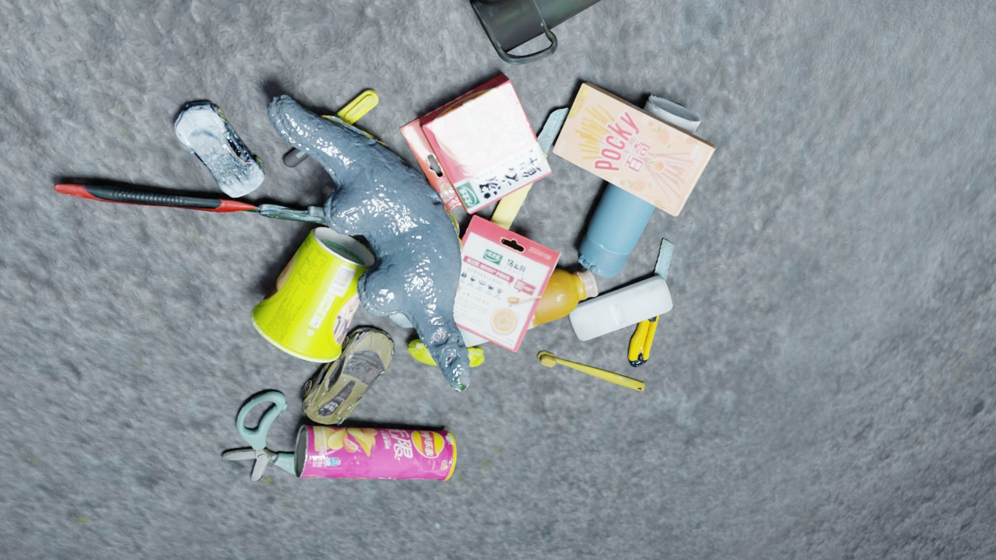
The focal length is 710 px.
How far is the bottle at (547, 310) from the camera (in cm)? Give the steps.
Opposite edges: (469, 346), (590, 271)
Physical span across the view ≈ 17.8 cm
Span in pixels = √((590 - 469)² + (346 - 271)²) = 142 px
Depth = focal length · physical span / span in pixels = 710 · 17.8 / 142 = 89.0 cm
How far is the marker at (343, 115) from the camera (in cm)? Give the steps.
Opposite edges: (283, 161), (376, 92)
Physical span across the view ≈ 12.1 cm
Span in pixels = √((376 - 283)² + (161 - 92)²) = 116 px
Depth = focal length · physical span / span in pixels = 710 · 12.1 / 116 = 74.1 cm
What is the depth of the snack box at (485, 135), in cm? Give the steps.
Opposite edges: (426, 177), (529, 121)
Physical span across the view ≈ 12.5 cm
Span in pixels = √((529 - 426)² + (177 - 121)²) = 117 px
Depth = focal length · physical span / span in pixels = 710 · 12.5 / 117 = 75.9 cm
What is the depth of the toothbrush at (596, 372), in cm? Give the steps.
Opposite edges: (537, 356), (644, 389)
Physical span across the view ≈ 16.2 cm
Span in pixels = √((644 - 537)² + (389 - 356)²) = 112 px
Depth = focal length · physical span / span in pixels = 710 · 16.2 / 112 = 102.7 cm
